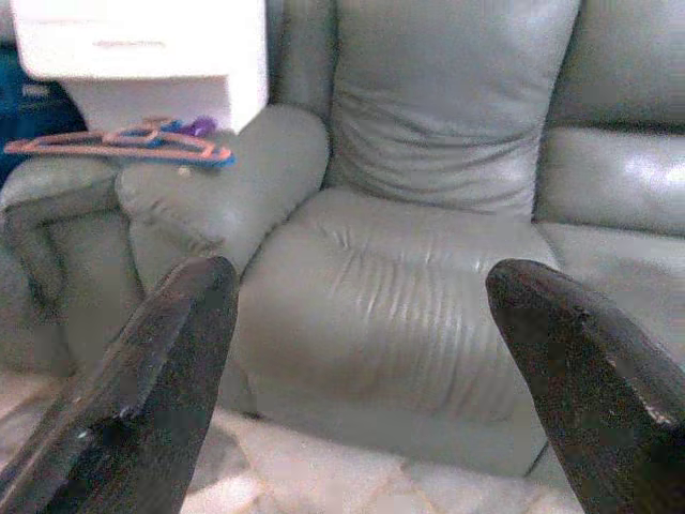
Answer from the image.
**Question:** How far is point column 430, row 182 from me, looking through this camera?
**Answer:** approximately 40.4 inches

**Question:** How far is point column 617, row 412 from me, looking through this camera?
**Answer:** approximately 2.5 inches

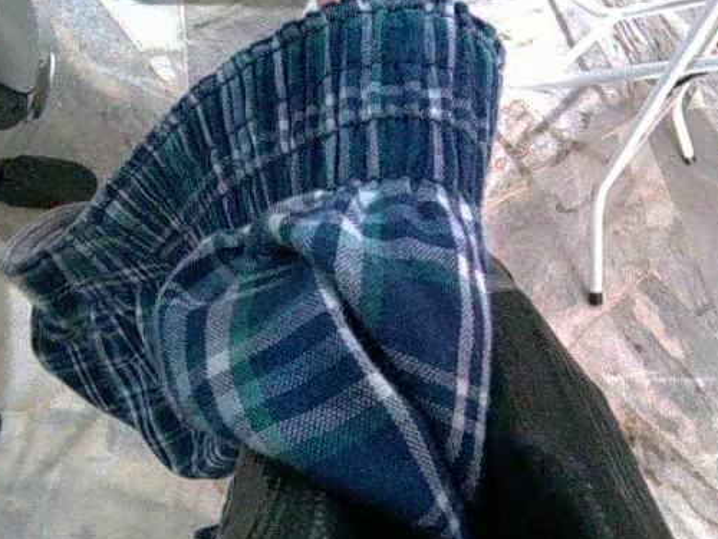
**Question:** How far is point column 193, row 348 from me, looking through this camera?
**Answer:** approximately 2.6 inches

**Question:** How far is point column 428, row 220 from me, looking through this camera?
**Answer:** approximately 2.7 inches

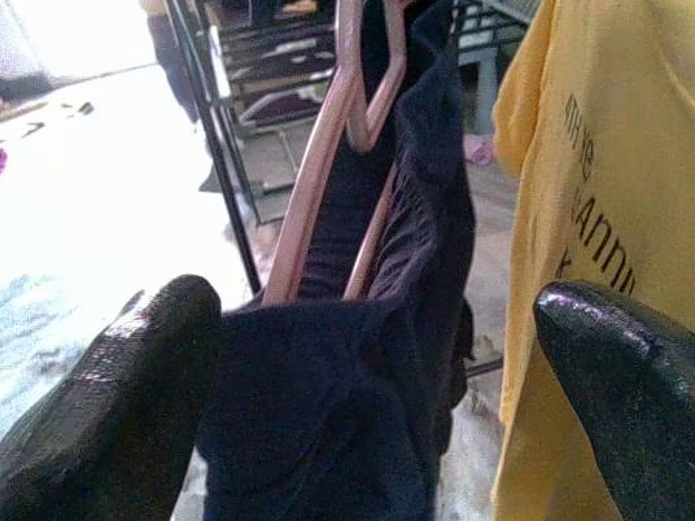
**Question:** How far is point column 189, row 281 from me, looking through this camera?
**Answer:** approximately 3.7 inches

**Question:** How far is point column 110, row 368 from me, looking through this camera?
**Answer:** approximately 2.7 inches

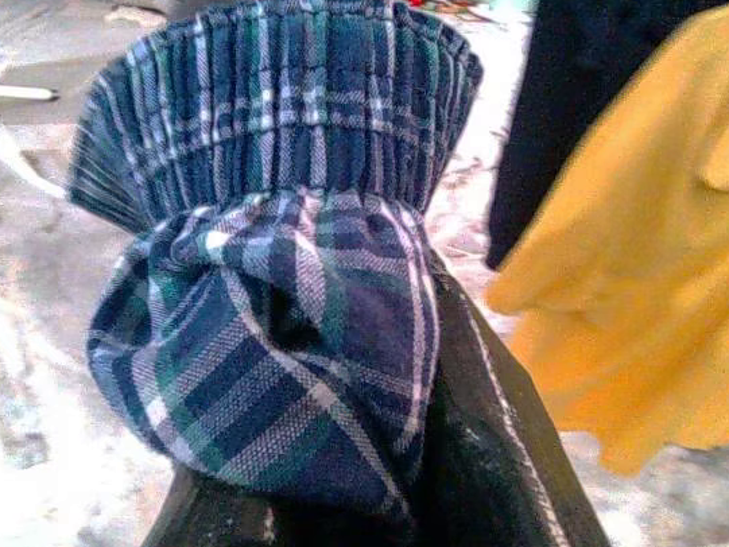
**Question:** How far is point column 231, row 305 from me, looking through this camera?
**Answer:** approximately 2.3 inches

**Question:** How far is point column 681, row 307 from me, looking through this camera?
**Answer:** approximately 20.6 inches

